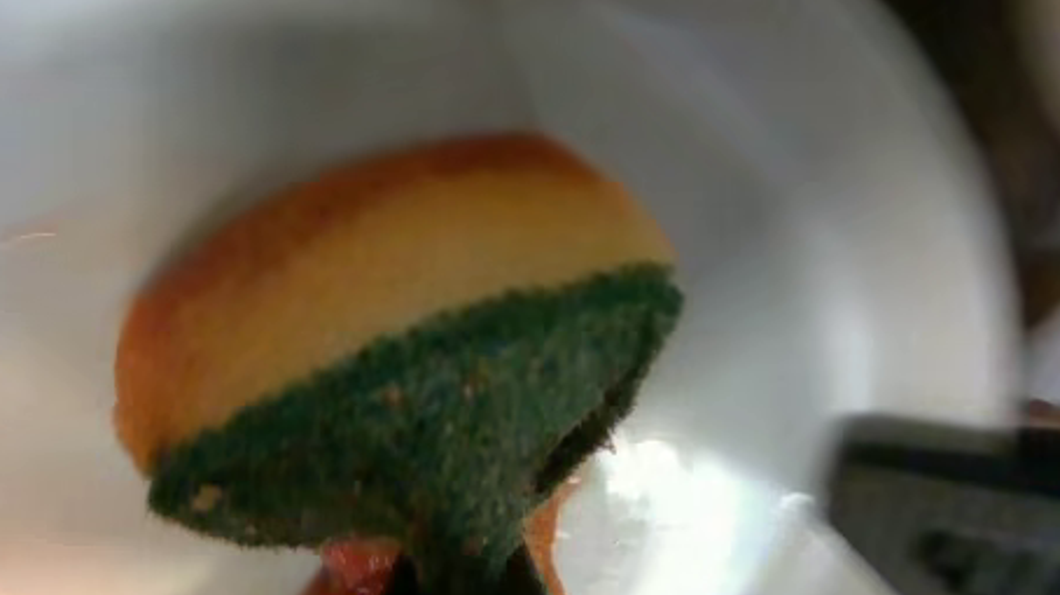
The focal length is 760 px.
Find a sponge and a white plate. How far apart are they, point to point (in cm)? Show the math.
Sponge: at (388, 348), depth ≈ 7.8 cm
White plate: at (45, 61), depth ≈ 7.3 cm
Gap across the image ≈ 4.4 cm
Depth gap = 7.8 - 7.3 = 0.5 cm
Straight-line distance = √(gap across the image² + depth gap²) = √(4.4² + 0.5²) = 4.4 cm
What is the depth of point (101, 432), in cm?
8.6
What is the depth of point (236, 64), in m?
0.08
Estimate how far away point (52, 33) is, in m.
0.07
